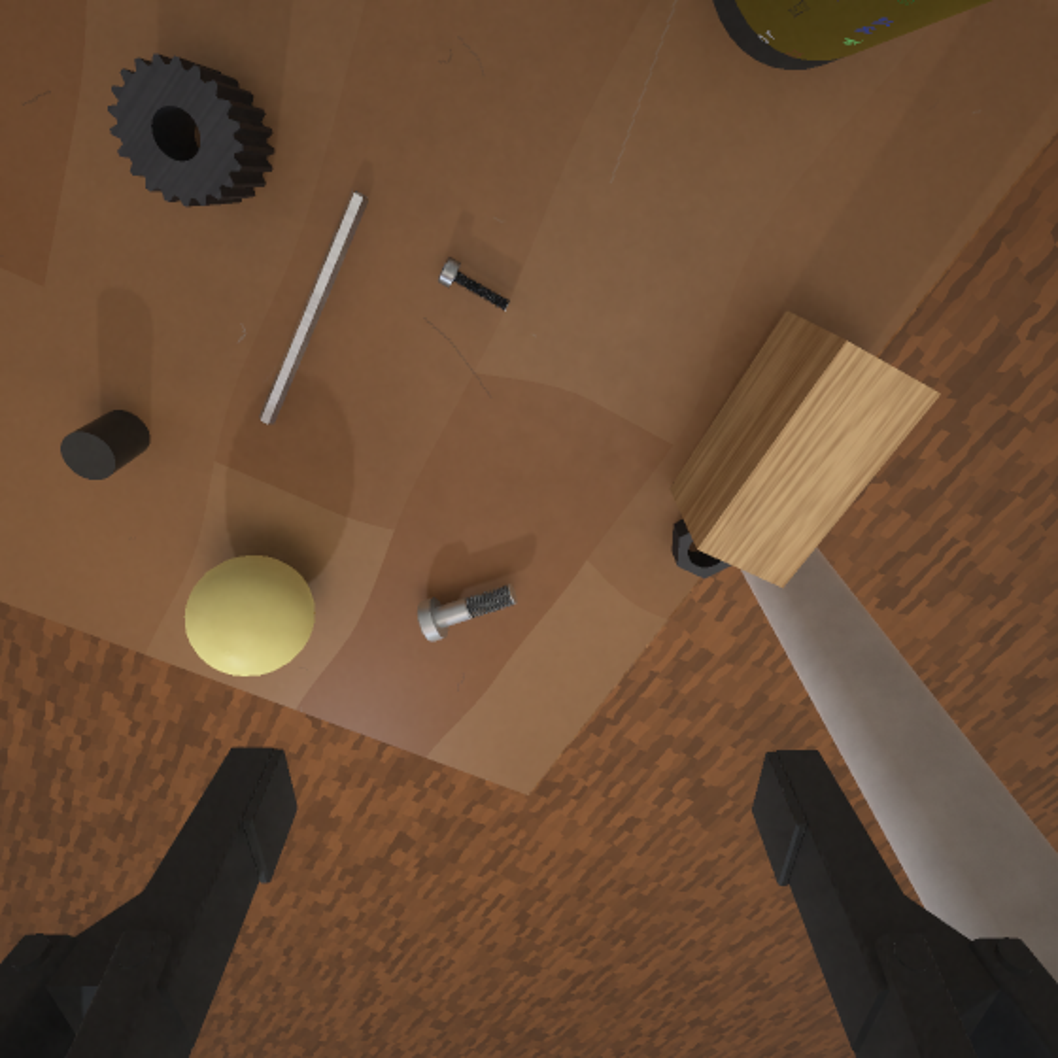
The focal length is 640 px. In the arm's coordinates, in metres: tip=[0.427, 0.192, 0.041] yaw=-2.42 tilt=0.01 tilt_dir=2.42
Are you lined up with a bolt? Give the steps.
Bolt: at (460, 611)
Spot straight below the gripper: (526, 536)
Gap right in the image ≈ -0.023 m
Gap up in the image ≈ -0.023 m
Image right, in the arm's axes = (cos(yaw), sin(yaw)) = (cos(-2.42), sin(-2.42)) = (-0.751, -0.661)
Image up, in the arm's axes = (-sin(yaw), cos(yaw)) = (0.661, -0.751)
Move = gap right × image right + gap up × image up = -0.023 × (-0.751, -0.661) + (-0.023) × (0.661, -0.751) = (0.002, 0.032) m
Target = tip + move = (0.427, 0.192) + (0.002, 0.032) = (0.429, 0.224) m
Distance to move = √(0.002² + 0.032²) = 0.032 m
Lined up (within 0.02 m)? 0.032 ≥ 0.02, so no
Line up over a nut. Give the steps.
Nut: at (692, 558)
Spot straight below the gripper: (526, 536)
Gap right in the image ≈ 0.057 m
Gap up in the image ≈ -0.005 m
Image right, in the arm's axes = (cos(yaw), sin(yaw)) = (cos(-2.42), sin(-2.42)) = (-0.751, -0.661)
Image up, in the arm's axes = (-sin(yaw), cos(yaw)) = (0.661, -0.751)
Move = gap right × image right + gap up × image up = 0.057 × (-0.751, -0.661) + (-0.005) × (0.661, -0.751) = (-0.046, -0.034) m
Target = tip + move = (0.427, 0.192) + (-0.046, -0.034) = (0.381, 0.158) m
Distance to move = √((-0.046)² + (-0.034)²) = 0.057 m
Lined up already (within 0.02 m)? 0.057 ≥ 0.02, so no
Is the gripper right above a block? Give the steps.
Block: at (794, 448)
Spot straight below the gripper: (526, 536)
Gap right in the image ≈ 0.069 m
Gap up in the image ≈ 0.048 m
Image right, in the arm's axes = (cos(yaw), sin(yaw)) = (cos(-2.42), sin(-2.42)) = (-0.751, -0.661)
Image up, in the arm's axes = (-sin(yaw), cos(yaw)) = (0.661, -0.751)
Move = gap right × image right + gap up × image up = 0.069 × (-0.751, -0.661) + 0.048 × (0.661, -0.751) = (-0.020, -0.082) m
Target = tip + move = (0.427, 0.192) + (-0.020, -0.082) = (0.407, 0.110) m
Distance to move = √((-0.020)² + (-0.082)²) = 0.084 m
Lined up (within 0.02 m)? 0.084 ≥ 0.02, so no
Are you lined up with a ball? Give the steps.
Ball: at (250, 614)
Spot straight below the gripper: (526, 536)
Gap right in the image ≈ -0.084 m
Gap up in the image ≈ -0.008 m
Image right, in the arm's axes = (cos(yaw), sin(yaw)) = (cos(-2.42), sin(-2.42)) = (-0.751, -0.661)
Image up, in the arm's axes = (-sin(yaw), cos(yaw)) = (0.661, -0.751)
Move = gap right × image right + gap up × image up = -0.084 × (-0.751, -0.661) + (-0.008) × (0.661, -0.751) = (0.058, 0.062) m
Target = tip + move = (0.427, 0.192) + (0.058, 0.062) = (0.485, 0.254) m
Distance to move = √(0.058² + 0.062²) = 0.085 m
Lined up (within 0.02 m)? 0.085 ≥ 0.02, so no
